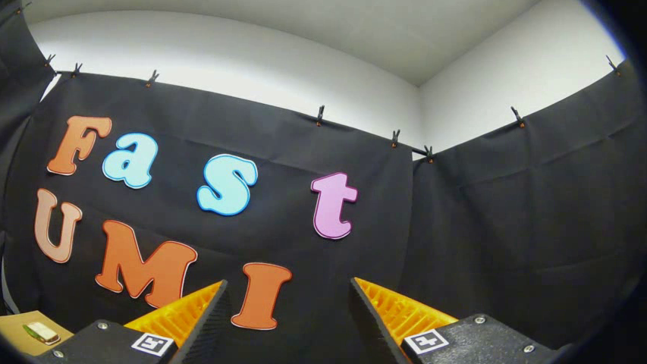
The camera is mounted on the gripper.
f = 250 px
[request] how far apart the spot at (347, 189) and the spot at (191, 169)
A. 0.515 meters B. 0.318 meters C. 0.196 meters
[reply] A. 0.515 meters
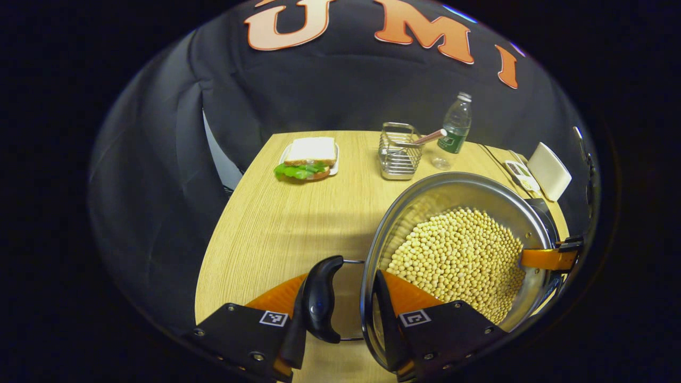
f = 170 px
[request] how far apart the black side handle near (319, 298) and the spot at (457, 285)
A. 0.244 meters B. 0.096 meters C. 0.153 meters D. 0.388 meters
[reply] C. 0.153 meters
